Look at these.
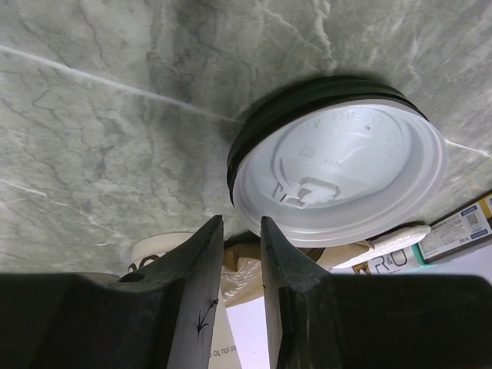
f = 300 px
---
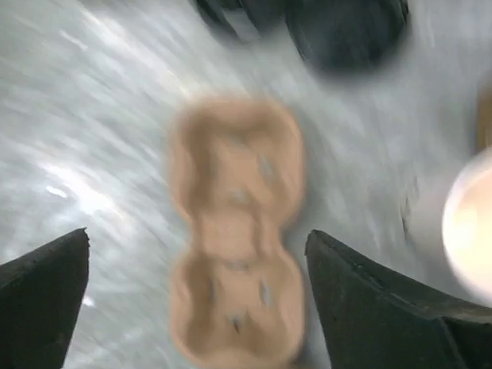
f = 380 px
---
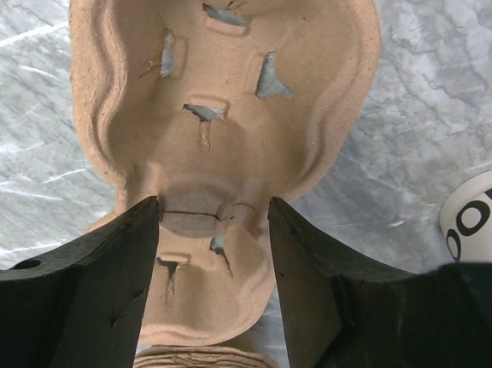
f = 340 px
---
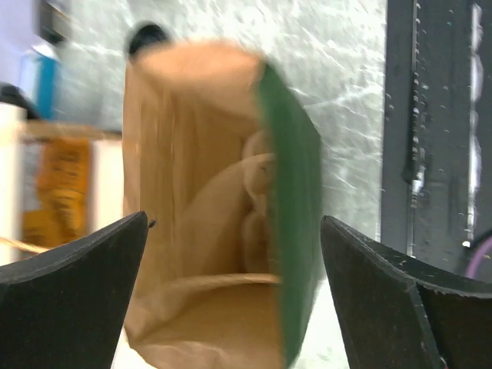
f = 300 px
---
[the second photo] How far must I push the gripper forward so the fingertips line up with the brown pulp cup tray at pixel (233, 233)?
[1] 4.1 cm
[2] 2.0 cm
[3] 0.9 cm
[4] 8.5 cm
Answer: 4
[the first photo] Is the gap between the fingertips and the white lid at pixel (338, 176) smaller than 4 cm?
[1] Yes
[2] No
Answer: 2
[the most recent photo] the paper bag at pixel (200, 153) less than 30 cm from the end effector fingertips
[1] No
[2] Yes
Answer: 2
